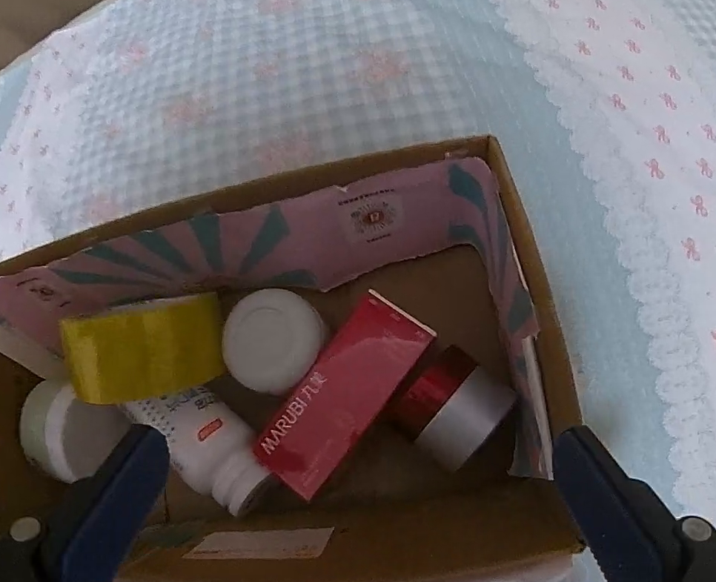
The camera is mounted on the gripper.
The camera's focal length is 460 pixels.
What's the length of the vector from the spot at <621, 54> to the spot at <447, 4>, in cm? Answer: 15.4 cm.
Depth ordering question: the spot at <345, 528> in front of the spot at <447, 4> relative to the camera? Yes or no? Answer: Yes.
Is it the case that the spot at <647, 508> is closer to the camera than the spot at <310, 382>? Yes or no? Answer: Yes.
